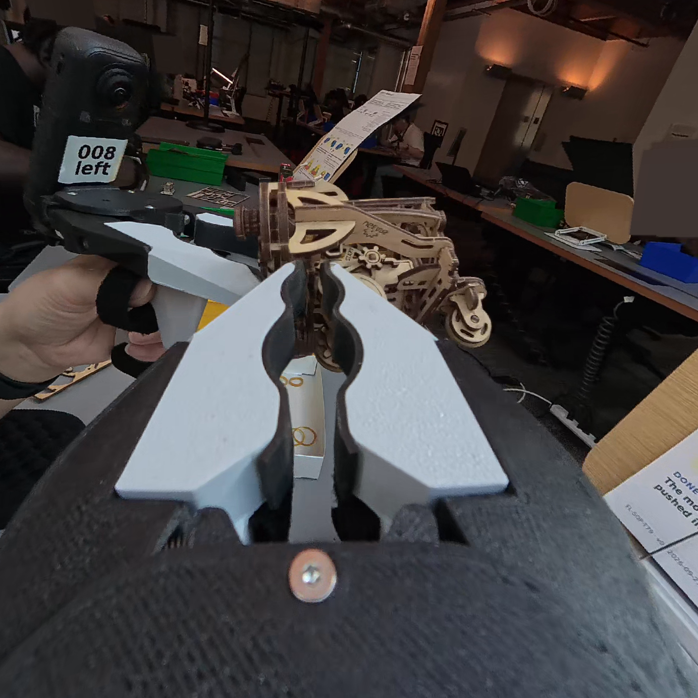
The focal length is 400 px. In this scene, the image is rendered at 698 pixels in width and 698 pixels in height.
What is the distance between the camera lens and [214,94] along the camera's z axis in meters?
4.136

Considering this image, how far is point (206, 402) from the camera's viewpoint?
0.260 feet

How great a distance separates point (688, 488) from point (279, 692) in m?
0.326

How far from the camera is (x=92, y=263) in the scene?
0.663 ft

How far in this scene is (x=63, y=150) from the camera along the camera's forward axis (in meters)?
0.193

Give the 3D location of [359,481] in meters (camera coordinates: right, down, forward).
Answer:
(0.001, 0.023, 0.077)

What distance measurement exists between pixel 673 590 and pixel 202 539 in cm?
32.3

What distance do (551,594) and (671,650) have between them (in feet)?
0.047

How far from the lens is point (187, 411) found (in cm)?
7.7

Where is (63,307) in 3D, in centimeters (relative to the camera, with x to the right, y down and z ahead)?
(-15.7, -2.4, 20.5)

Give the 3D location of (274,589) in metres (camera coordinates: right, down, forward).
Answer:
(-0.010, 0.029, 0.053)

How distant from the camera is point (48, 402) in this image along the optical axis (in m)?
0.442

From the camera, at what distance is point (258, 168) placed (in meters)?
1.714

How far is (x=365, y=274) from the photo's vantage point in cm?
15.5

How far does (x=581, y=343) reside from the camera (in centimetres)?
238.5

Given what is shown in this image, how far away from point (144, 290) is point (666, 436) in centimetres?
34.7
